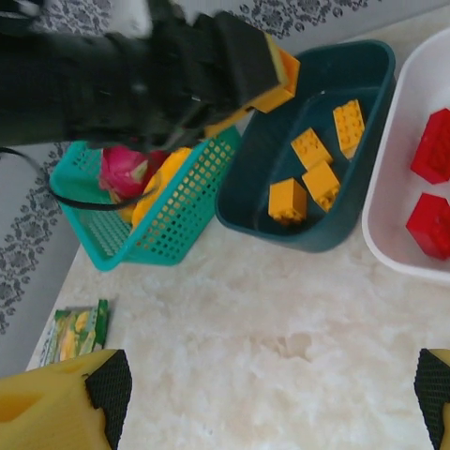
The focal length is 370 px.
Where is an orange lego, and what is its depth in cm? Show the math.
Position in the image: (307, 145)
Endpoints: (300, 159), (322, 144)
Apparent size = sqrt((322 - 300)^2 + (159 - 144)^2) = 27 px
Physical size ≈ 3.2 cm
Depth = focal length * physical size / apparent size = 370 * 3.2 / 27 = 43.9 cm
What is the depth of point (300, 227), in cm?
42.2
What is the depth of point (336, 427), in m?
0.315
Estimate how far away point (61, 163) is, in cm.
64.7
